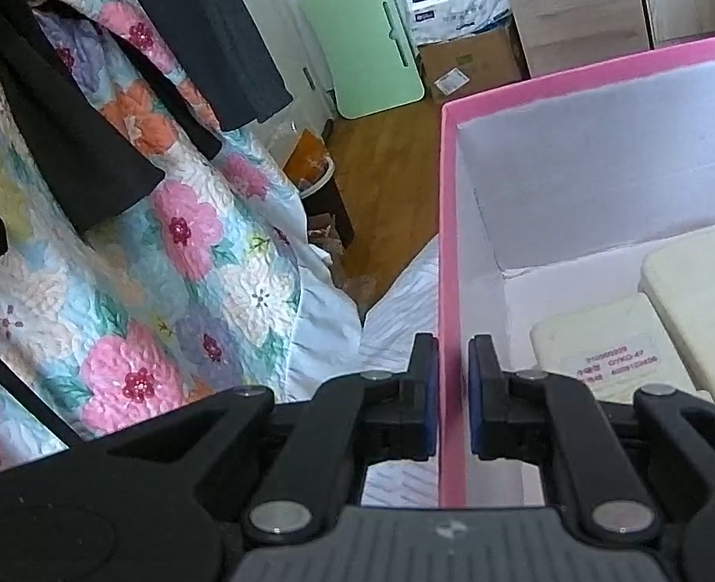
**Estimate the distance from the camera to the shorter labelled block. Give it in cm.**
21.2

**Where in the image do you see a pink box, and how far from the camera (in cm)?**
636,73, 22.5 cm

**Guess how far the spot at 4,13 is from the lens. Give it in cm.**
64.7

**whether the spot at 73,91 is farther from the viewer than the spot at 327,68**
No

